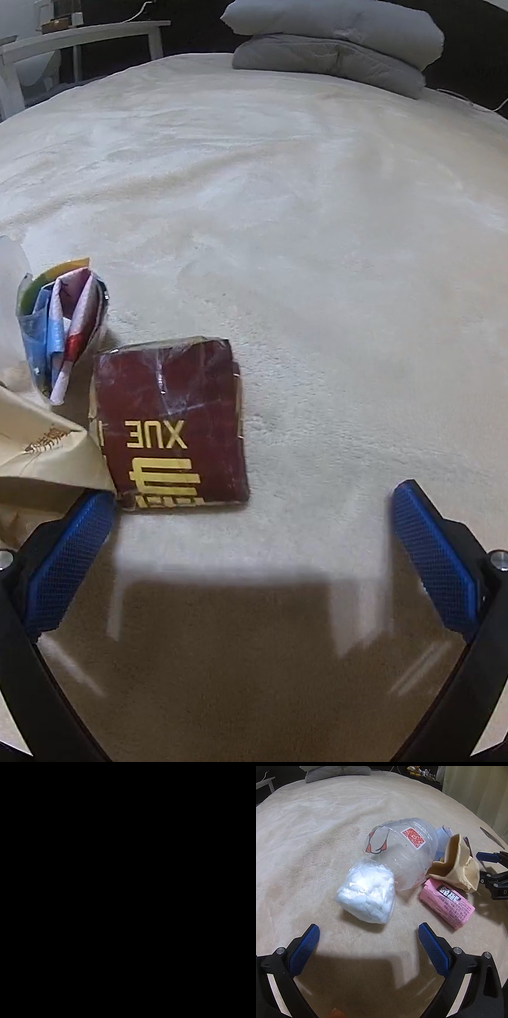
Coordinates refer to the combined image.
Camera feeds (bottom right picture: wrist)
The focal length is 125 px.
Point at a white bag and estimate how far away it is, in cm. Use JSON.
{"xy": [366, 893], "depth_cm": 9.2}
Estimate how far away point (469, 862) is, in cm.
12.7
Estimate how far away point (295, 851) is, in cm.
15.4
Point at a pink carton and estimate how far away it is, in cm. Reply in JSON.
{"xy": [447, 903], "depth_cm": 10.8}
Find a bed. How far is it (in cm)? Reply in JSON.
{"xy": [292, 841], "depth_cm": 16.7}
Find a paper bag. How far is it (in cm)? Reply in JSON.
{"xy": [457, 869], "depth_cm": 9.6}
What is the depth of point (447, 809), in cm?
33.7
